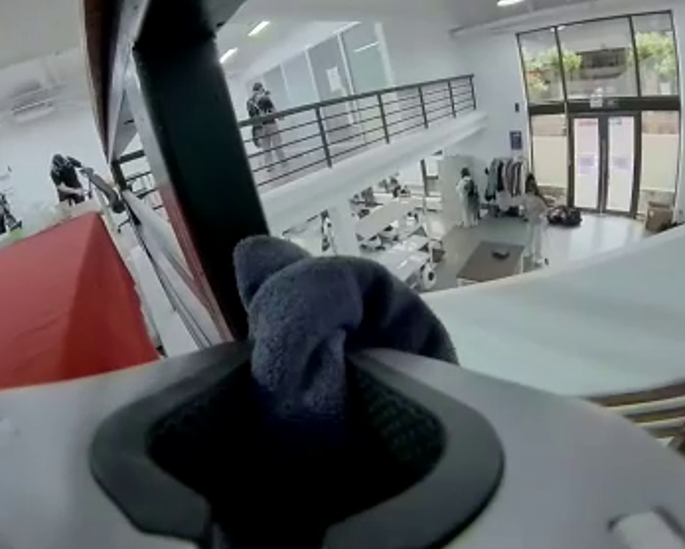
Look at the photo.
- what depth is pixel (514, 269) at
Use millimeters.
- about 4061 millimeters
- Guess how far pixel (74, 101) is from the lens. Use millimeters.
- about 4071 millimeters
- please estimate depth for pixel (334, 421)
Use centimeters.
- about 9.4 centimeters
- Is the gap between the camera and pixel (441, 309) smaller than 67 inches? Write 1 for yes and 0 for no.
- 0
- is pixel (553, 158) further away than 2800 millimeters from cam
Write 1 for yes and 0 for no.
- 1
